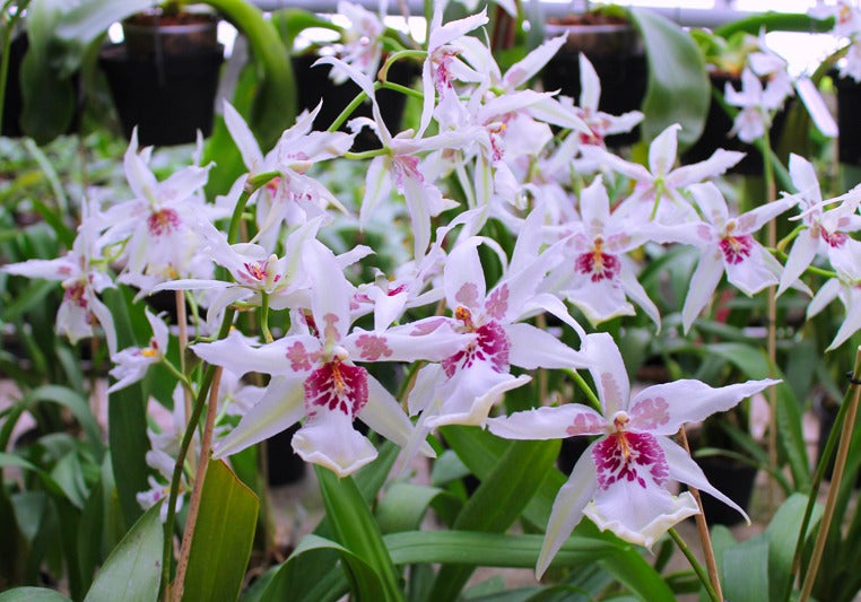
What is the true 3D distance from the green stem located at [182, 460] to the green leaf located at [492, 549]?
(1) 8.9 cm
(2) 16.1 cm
(2)

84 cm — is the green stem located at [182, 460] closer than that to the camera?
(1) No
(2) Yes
(2)

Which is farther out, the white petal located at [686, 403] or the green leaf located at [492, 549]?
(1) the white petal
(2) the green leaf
(2)

